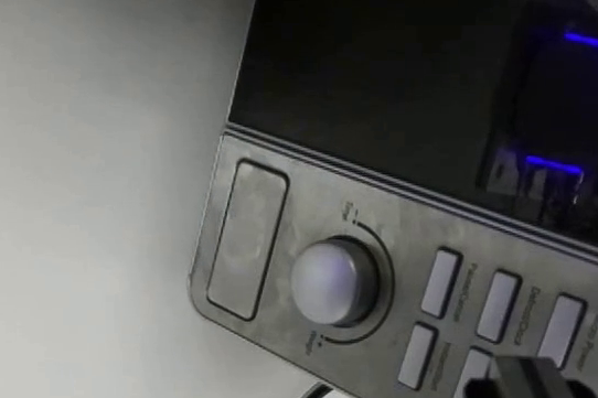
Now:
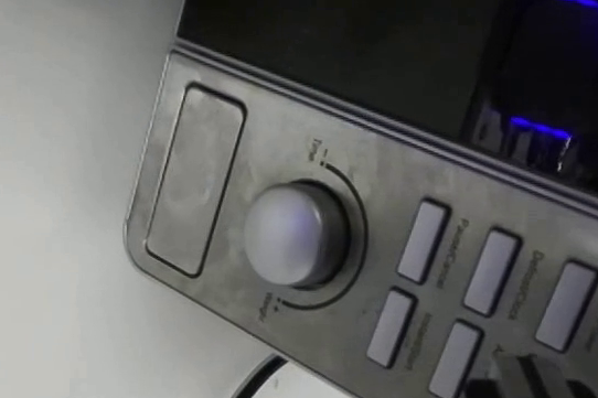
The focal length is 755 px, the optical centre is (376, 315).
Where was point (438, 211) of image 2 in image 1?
[452, 257]
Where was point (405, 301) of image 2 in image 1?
[428, 333]
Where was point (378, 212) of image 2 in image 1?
[402, 260]
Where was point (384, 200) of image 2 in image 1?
[407, 250]
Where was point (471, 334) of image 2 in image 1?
[484, 358]
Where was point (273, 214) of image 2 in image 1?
[314, 265]
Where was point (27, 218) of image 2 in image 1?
[109, 278]
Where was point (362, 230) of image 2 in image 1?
[389, 276]
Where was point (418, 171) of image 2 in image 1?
[434, 225]
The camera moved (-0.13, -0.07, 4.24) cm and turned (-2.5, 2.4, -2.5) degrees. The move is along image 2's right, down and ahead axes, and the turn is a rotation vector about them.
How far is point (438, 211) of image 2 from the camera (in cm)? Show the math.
Same point in image 1: (452, 257)
Lens distortion: small
With the camera's turn undone = (452, 257) rotated by (2.5, -2.4, 2.5) degrees = (424, 227)
Disparity in y = 227 - 211 = 16 px
Pixels from centre = 227 - 315 = -88 px
Depth = (focal length * move down - pixels from centre * move ahead) / disparity = (755 * (-0.07) - (-88) * 4.24) / 16 = (-52.85 - (-373.12)) / 16 = 320.27 / 16 = 20.0 cm
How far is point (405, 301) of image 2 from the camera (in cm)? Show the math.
Same point in image 1: (428, 333)
Lens distortion: small
With the camera's turn undone = (428, 333) rotated by (2.5, -2.4, 2.5) degrees = (396, 302)
Disparity in x = 396 - 405 = -9 px, too small to triangulate
Depth by eye ≈ 21.2 cm
